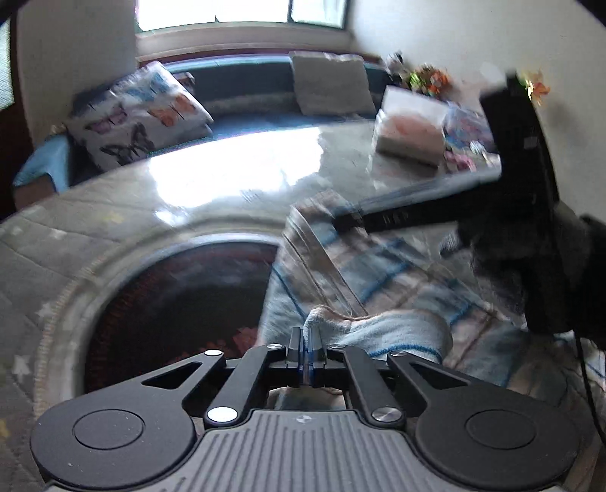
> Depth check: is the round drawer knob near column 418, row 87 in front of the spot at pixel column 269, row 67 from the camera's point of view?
This photo doesn't show any round drawer knob.
> I'd like the distance from the camera to the spot at pixel column 359, row 144.
It's roughly 17.4 inches from the lens.
> Does this frame include the garment?
yep
> Along the viewing direction, how far away is the spot at pixel column 181, row 122?
I'd say 43.3 inches.
